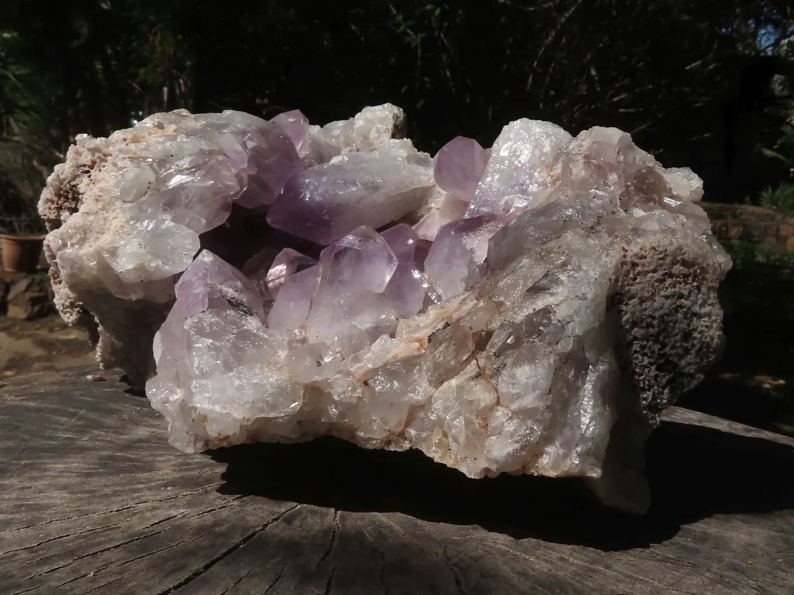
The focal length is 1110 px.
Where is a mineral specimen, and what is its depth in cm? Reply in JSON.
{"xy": [392, 285], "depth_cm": 44.6}
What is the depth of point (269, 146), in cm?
49.4
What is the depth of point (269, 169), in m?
0.490
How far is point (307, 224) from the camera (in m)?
0.480
